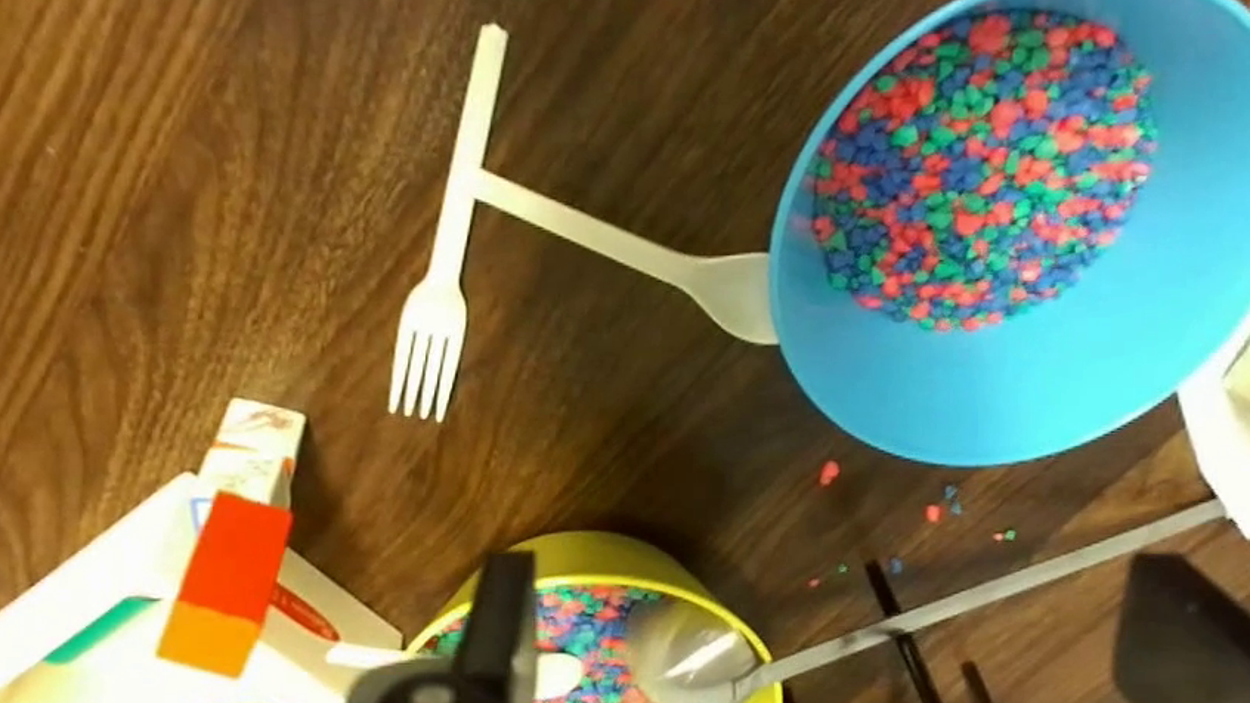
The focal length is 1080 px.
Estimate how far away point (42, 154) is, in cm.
37.8
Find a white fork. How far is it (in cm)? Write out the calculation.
Location: (427, 350)
Endpoints: (415, 414), (493, 24)
Size in the image = sqrt((493 - 415)^2 + (414 - 24)^2) = 398 px
Real size: about 15.5 cm
Distance from the camera = focal length * real size / size in the image = 1080 * 15.5 / 398 = 42.1 cm
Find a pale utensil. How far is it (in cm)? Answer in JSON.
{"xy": [723, 281], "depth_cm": 41.8}
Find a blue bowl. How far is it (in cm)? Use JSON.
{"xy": [965, 399], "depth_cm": 41.8}
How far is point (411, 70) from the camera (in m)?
0.369
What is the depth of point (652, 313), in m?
0.432
